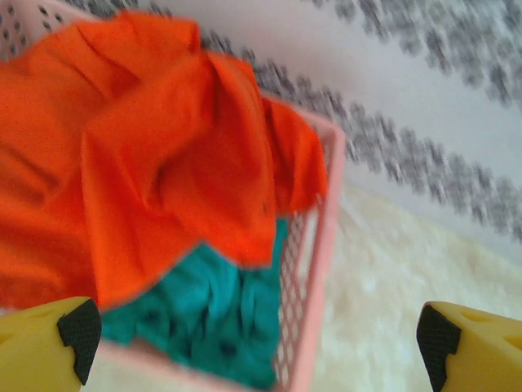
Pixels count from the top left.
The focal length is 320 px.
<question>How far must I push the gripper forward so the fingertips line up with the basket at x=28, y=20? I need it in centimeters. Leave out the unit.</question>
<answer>25.9</answer>
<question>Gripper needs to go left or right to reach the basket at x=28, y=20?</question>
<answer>left</answer>
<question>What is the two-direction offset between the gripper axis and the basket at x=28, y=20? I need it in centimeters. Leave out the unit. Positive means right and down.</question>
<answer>[-21.0, -9.0]</answer>
